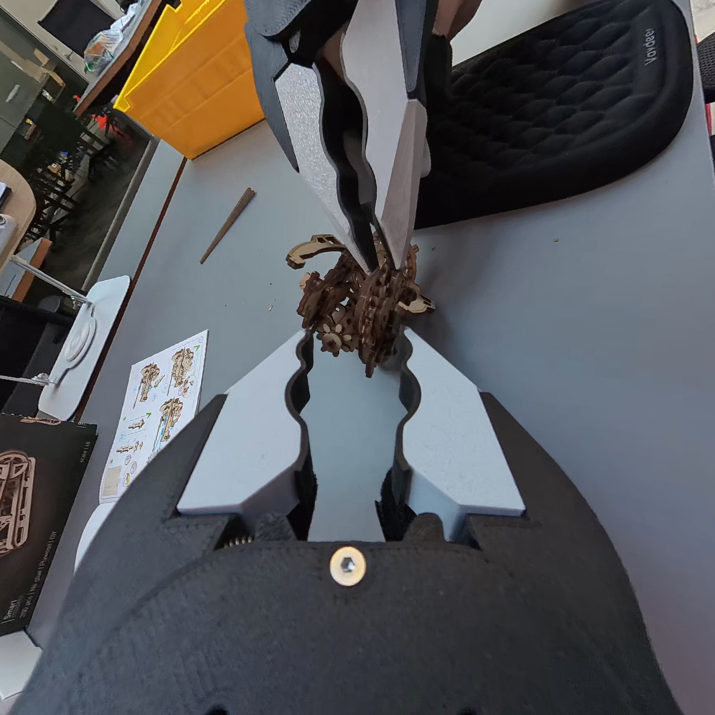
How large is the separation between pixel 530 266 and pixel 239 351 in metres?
0.231

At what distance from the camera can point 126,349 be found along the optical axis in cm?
39.0

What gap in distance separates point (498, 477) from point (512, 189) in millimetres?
168

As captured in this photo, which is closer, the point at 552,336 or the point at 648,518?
the point at 648,518

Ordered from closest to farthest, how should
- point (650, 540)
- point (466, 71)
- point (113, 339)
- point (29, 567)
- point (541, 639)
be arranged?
point (541, 639)
point (650, 540)
point (466, 71)
point (29, 567)
point (113, 339)

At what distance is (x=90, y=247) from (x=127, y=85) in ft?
14.721

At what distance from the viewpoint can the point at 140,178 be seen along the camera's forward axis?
144.22 inches

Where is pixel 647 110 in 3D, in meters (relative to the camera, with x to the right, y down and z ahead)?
(0.135, -0.115, 0.140)

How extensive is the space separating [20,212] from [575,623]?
0.574 metres

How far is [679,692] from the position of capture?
0.317ft

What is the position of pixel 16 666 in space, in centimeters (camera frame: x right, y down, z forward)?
(-29.0, 26.3, 25.5)

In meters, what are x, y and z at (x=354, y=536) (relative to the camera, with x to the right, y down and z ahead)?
(-0.002, 0.099, 0.165)

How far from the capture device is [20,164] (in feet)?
11.109

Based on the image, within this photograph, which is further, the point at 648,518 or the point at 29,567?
the point at 29,567

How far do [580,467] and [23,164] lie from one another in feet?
18.209

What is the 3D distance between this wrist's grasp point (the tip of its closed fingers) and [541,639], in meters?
0.126

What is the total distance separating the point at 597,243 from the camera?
0.150 meters

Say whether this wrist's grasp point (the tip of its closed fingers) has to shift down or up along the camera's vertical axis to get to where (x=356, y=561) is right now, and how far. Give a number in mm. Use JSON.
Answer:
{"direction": "down", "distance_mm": 50}

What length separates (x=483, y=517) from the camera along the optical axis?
2.43 inches

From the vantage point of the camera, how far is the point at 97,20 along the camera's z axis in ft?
6.712

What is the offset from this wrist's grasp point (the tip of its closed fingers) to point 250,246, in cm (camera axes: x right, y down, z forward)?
(-11.2, -10.2, 16.3)

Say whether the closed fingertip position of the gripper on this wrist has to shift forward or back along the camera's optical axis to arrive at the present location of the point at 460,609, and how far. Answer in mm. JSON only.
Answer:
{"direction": "back", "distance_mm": 108}

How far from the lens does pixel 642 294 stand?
0.135 m

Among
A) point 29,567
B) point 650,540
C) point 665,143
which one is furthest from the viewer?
point 29,567

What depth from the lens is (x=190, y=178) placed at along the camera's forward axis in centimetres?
46.7

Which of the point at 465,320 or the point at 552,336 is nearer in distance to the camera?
the point at 552,336

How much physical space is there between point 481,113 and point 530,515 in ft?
0.759
